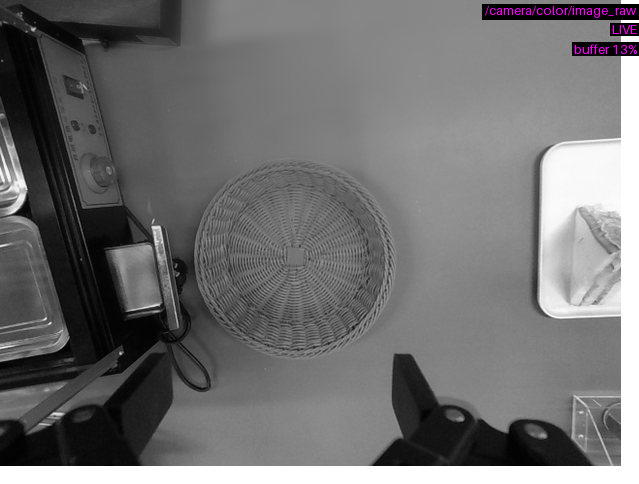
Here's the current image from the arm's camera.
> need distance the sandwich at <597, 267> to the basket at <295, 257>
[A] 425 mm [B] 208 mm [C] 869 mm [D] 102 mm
[A] 425 mm
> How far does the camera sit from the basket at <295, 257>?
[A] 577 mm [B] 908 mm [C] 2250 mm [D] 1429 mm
[A] 577 mm
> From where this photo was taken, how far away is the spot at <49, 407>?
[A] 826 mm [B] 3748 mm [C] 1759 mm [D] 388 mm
[D] 388 mm
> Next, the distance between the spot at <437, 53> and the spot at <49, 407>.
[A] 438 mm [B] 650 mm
[B] 650 mm
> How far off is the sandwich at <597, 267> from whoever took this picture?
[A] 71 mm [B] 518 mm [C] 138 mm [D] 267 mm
[B] 518 mm
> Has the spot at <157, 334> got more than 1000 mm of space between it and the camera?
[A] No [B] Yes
[A] No
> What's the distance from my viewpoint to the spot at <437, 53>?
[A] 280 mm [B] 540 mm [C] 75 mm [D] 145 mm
[B] 540 mm
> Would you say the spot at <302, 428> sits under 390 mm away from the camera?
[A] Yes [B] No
[B] No
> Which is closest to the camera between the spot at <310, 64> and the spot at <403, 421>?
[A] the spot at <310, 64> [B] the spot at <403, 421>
[B] the spot at <403, 421>
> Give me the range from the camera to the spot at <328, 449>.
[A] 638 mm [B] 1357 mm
[A] 638 mm
